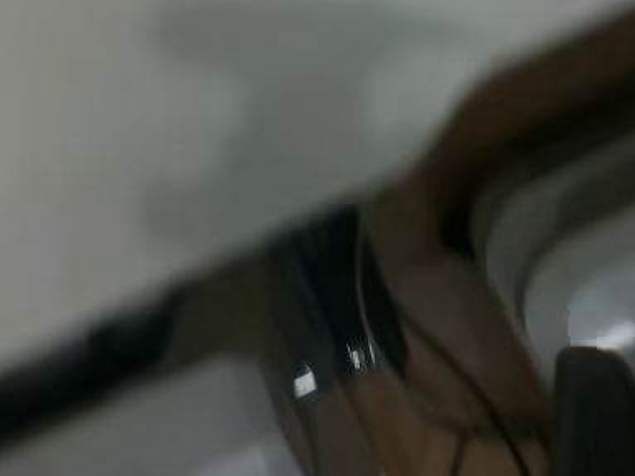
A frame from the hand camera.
the spot at pixel x=17, y=282 distance to camera (mm): 460
Distance (the spot at pixel x=47, y=5, the spot at pixel x=282, y=108) (mm): 105
the spot at pixel x=75, y=327 distance from lens (mm): 467
the spot at pixel x=120, y=226 → the spot at pixel x=17, y=282 length (mm): 51
